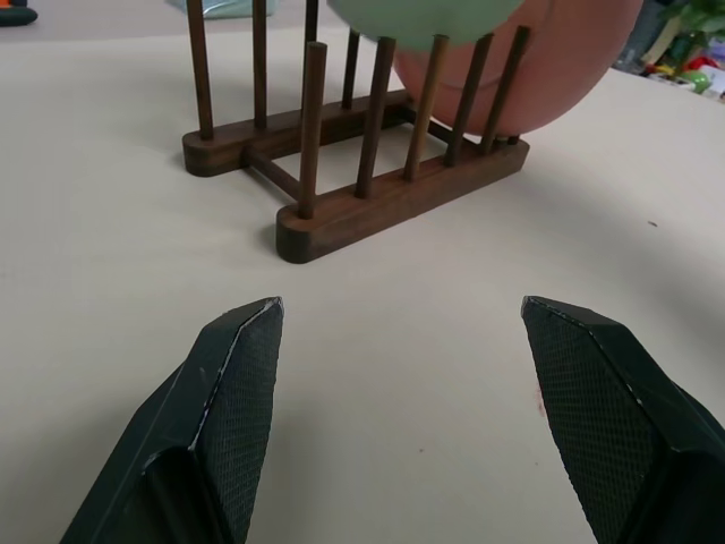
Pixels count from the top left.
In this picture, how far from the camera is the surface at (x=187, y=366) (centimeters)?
6.9 centimeters

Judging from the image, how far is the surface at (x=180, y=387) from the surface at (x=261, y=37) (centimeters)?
24.3 centimeters

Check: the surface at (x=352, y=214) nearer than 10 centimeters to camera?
no

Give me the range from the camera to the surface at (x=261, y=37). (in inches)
10.0 inches

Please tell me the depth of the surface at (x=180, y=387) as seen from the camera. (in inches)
2.6 inches

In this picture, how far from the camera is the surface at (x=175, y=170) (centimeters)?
25.6 centimeters

